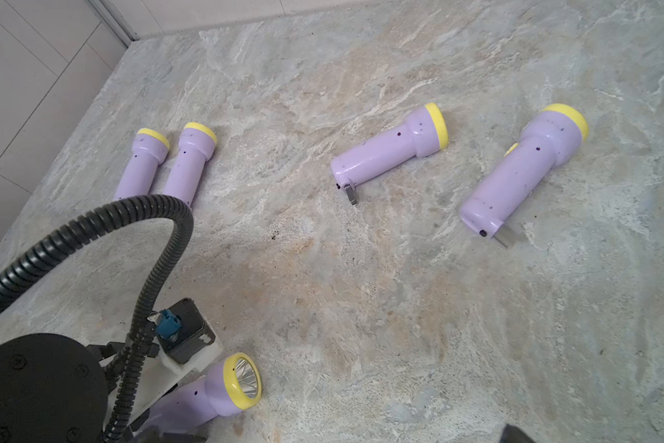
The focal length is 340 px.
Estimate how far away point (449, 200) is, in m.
0.34
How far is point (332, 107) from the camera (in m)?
0.45
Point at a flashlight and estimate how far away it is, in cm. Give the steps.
Position in the image: (416, 139)
Edge pixels: (337, 186), (443, 118)
Apparent size = √((443 - 337)² + (186 - 118)²) = 126 px
Real size ≈ 12.3 cm
Distance from the camera = focal length · real size / apparent size = 340 · 12.3 / 126 = 33.2 cm
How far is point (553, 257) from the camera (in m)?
0.29
